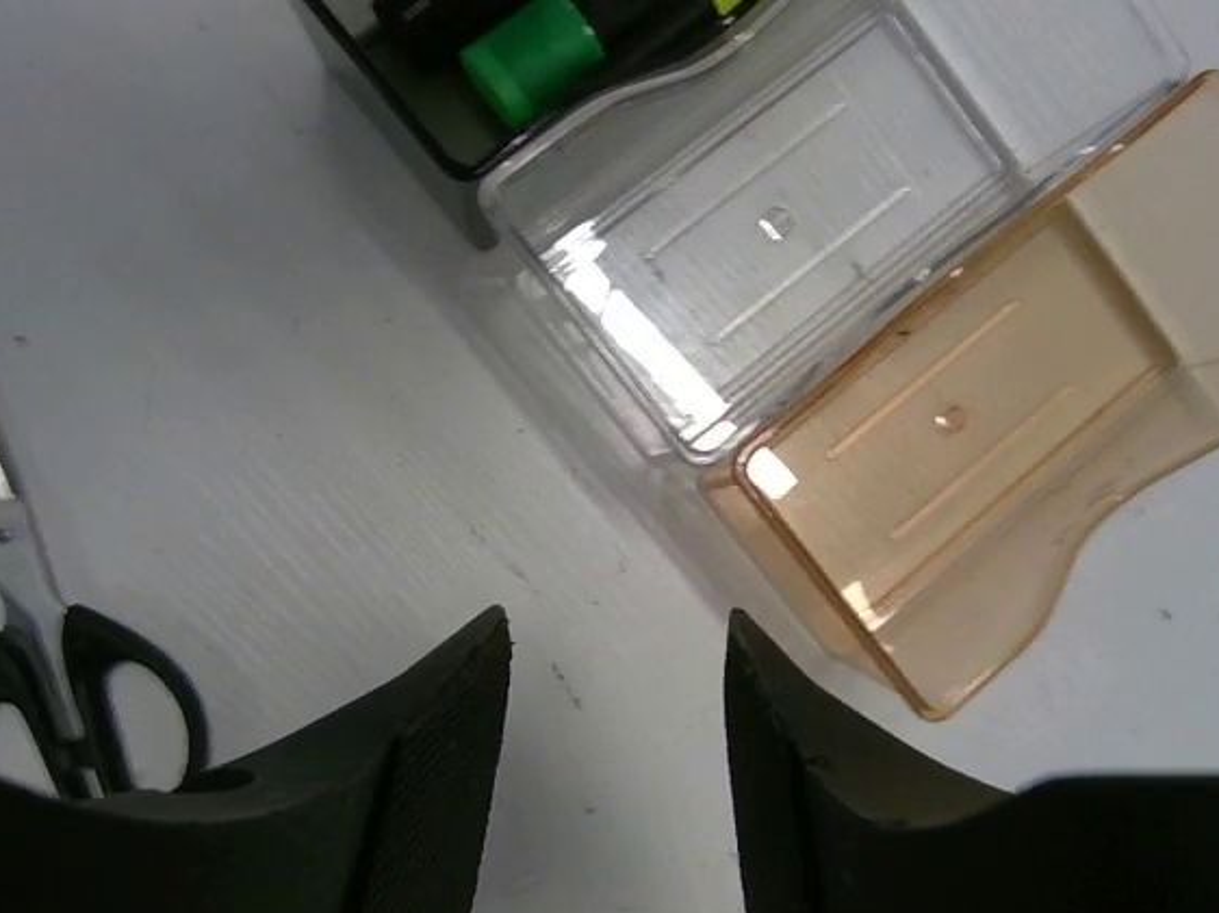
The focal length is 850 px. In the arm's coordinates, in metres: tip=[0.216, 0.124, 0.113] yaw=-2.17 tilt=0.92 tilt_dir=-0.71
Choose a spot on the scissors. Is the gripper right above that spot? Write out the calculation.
Scissors: at (46, 666)
Going straight down, the gripper lands at: (583, 597)
Offset right in the picture ≈ -0.146 m
Offset up in the picture ≈ -0.019 m
Picture right, in the arm's axes = (cos(yaw), sin(yaw)) = (cos(-2.17), sin(-2.17)) = (-0.564, -0.826)
Picture up, in the arm's axes = (-sin(yaw), cos(yaw)) = (0.826, -0.564)
Move = offset right × picture right + offset up × picture up = -0.146 × (-0.564, -0.826) + (-0.019) × (0.826, -0.564) = (0.067, 0.131) m
New position = tip + move = (0.216, 0.124) + (0.067, 0.131) = (0.283, 0.255) m
Distance to move = √(0.067² + 0.131²) = 0.147 m
Lined up (within 0.02 m)? 0.147 ≥ 0.02, so no
